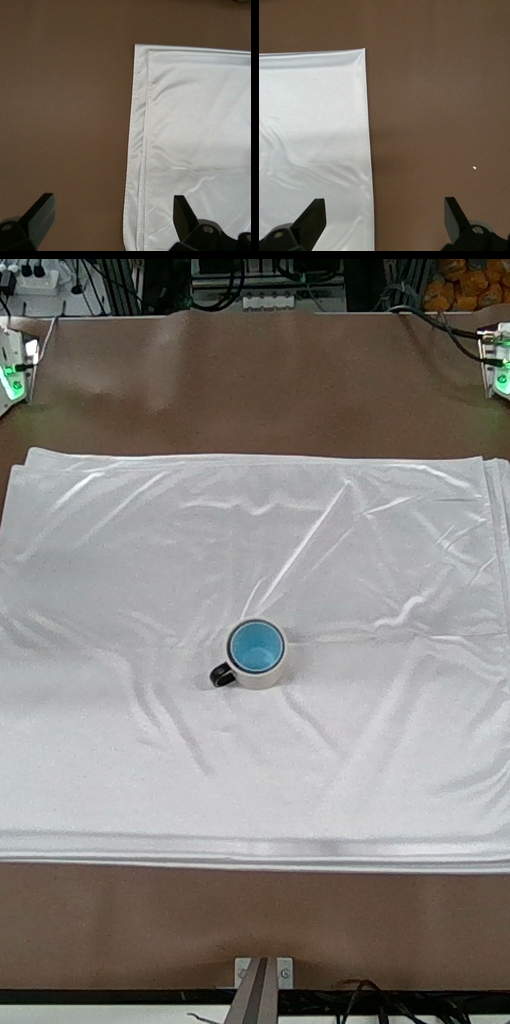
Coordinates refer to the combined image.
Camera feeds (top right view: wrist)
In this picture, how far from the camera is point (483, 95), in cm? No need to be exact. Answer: Its depth is about 55 centimeters.
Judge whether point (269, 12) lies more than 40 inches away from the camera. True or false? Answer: False.
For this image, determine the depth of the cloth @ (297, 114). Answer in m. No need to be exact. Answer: Roughly 0.61 meters.
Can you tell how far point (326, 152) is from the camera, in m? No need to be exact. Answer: Looks like 0.61 meters.
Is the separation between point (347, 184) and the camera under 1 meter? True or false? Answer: True.
